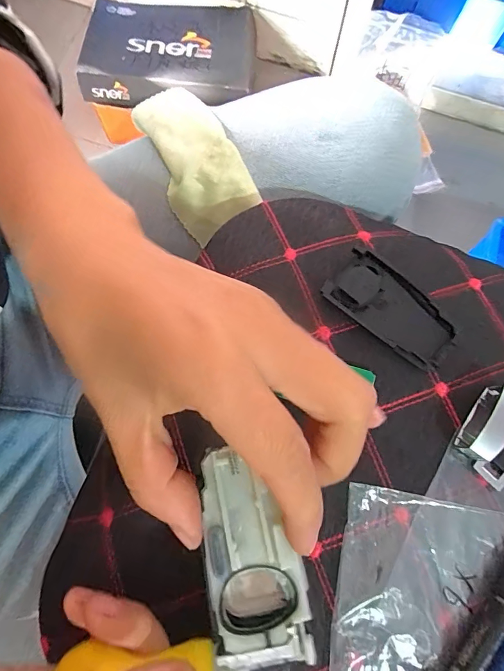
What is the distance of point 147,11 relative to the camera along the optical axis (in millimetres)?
716

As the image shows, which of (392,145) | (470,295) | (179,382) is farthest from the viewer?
(392,145)

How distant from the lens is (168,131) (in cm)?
25.1

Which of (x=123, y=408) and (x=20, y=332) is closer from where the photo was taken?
(x=123, y=408)

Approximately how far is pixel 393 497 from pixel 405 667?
0.209 feet

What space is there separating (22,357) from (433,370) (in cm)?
28.5

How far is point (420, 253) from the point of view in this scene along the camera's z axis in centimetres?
20.7

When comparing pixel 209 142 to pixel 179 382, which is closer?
pixel 179 382

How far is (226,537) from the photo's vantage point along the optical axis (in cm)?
13.1

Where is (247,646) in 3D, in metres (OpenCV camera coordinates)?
(-0.001, 0.099, 0.125)

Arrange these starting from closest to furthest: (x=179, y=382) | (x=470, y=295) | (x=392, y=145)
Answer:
(x=179, y=382)
(x=470, y=295)
(x=392, y=145)

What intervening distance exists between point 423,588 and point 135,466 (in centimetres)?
13.3

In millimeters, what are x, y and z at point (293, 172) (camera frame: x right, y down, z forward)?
(25, -100, 243)

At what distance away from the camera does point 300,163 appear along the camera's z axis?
241 mm

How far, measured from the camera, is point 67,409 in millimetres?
354

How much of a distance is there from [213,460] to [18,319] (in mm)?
239

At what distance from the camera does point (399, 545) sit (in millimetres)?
170

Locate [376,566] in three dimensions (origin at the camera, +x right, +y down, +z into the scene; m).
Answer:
(0.053, 0.098, 0.168)

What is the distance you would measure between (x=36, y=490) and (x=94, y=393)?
0.22 metres

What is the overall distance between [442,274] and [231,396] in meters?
0.15

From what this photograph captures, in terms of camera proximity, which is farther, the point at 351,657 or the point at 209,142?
the point at 209,142

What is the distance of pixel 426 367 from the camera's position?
18.5 cm

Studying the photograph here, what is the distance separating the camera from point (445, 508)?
17.2cm
